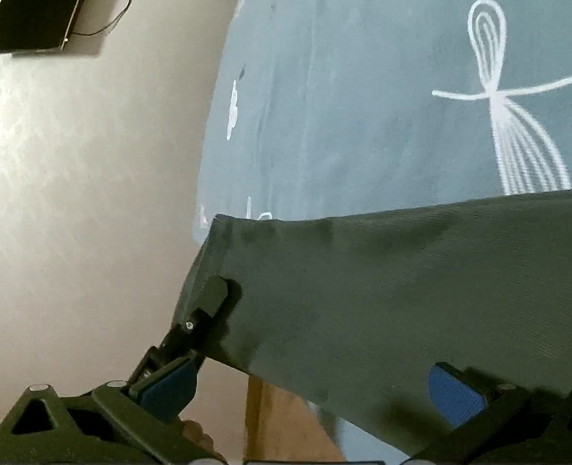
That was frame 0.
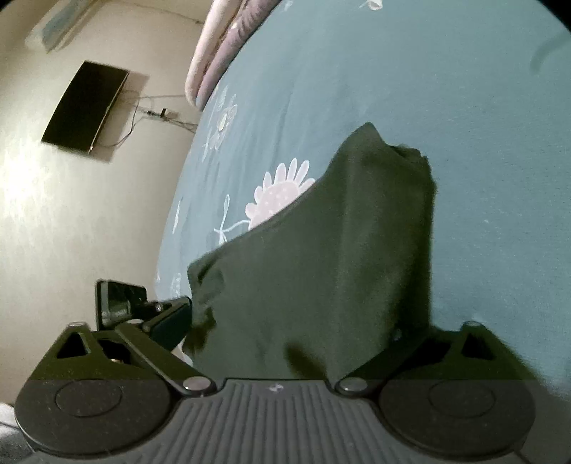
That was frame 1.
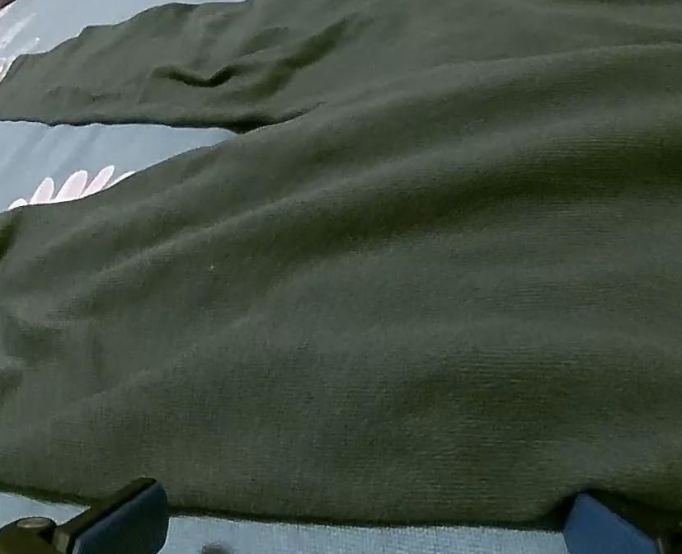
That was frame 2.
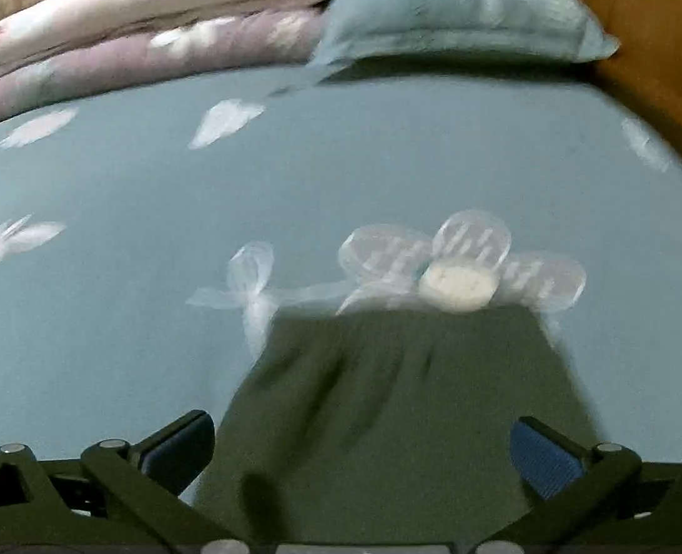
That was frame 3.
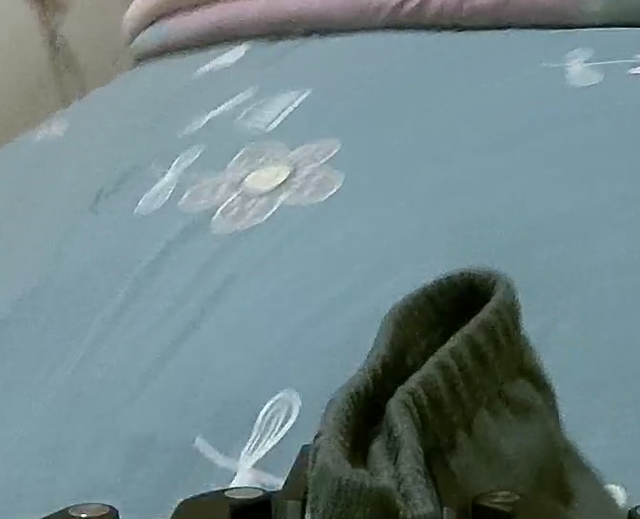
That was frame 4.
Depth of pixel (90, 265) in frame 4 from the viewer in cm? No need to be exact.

71

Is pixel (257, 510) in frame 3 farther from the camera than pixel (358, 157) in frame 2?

no

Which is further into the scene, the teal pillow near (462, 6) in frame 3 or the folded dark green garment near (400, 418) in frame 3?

teal pillow

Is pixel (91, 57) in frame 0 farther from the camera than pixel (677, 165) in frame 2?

yes

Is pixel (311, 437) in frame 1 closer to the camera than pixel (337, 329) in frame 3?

yes

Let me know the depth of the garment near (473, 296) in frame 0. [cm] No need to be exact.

14

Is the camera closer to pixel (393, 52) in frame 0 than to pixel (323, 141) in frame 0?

yes

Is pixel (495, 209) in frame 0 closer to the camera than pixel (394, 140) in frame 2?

yes

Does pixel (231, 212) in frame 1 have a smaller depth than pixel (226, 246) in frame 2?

no

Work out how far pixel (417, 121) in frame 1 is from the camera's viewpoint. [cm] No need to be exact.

15

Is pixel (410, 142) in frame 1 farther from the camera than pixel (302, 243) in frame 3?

no

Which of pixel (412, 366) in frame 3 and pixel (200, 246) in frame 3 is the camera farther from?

pixel (200, 246) in frame 3

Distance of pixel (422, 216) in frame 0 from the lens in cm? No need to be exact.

18

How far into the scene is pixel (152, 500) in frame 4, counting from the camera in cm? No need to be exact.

41

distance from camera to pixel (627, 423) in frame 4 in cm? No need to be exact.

35

